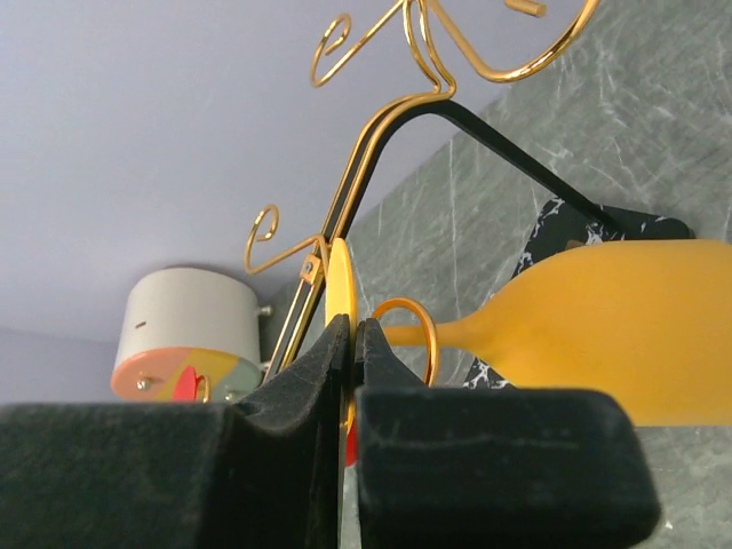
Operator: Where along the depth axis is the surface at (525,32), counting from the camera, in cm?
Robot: 52.2 cm
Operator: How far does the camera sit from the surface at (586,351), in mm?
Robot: 156 mm
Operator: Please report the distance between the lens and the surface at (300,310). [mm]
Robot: 263 mm
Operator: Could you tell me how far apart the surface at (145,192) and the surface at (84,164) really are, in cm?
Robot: 8.4 cm
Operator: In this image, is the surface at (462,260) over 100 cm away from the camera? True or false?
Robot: False
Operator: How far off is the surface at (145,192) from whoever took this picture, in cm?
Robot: 64.4 cm
